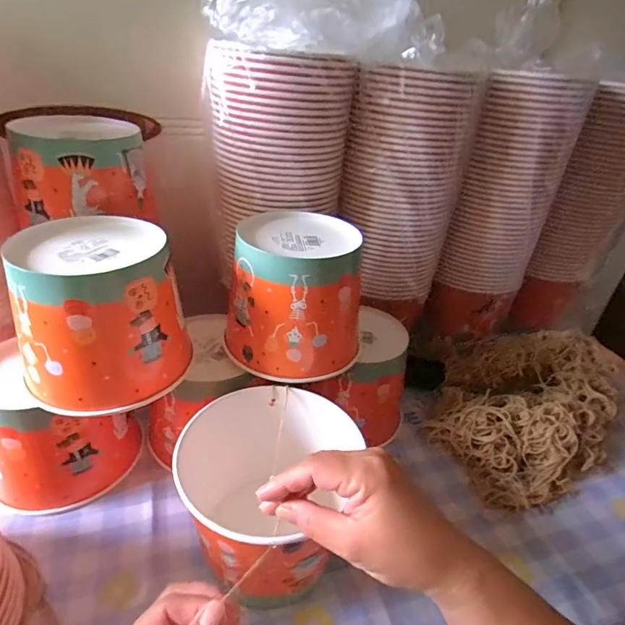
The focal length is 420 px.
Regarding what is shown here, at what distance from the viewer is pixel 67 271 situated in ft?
1.145

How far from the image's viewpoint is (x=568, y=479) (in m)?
0.511

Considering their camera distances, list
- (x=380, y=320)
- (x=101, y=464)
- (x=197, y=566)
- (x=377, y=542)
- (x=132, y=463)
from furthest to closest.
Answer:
(x=380, y=320)
(x=132, y=463)
(x=101, y=464)
(x=197, y=566)
(x=377, y=542)

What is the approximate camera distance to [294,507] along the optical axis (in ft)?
0.928

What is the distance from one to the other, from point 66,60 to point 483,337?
0.790m

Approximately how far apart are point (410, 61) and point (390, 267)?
0.249 meters

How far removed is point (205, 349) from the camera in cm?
49.7

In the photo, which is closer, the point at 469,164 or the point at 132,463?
the point at 132,463

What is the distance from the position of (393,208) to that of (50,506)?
0.518 meters

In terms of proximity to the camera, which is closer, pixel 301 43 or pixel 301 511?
pixel 301 511

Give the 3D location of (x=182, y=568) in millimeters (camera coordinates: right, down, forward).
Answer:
(-124, 244, 402)

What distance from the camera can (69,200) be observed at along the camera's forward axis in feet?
1.469

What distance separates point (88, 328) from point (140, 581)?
0.793 ft

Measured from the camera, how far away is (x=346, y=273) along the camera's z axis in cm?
41.8

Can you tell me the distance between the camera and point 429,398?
2.025ft

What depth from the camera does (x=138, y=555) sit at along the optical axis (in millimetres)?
413

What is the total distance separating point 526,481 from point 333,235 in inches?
14.73

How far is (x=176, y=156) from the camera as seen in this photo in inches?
33.27

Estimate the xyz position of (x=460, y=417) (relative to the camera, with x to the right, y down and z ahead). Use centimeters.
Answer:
(19.5, 13.9, 55.6)

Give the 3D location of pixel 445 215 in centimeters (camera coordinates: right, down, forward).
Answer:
(18.5, -13.5, 58.9)

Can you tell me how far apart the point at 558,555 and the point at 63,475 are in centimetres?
52.4

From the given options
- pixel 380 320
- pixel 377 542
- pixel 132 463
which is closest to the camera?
pixel 377 542
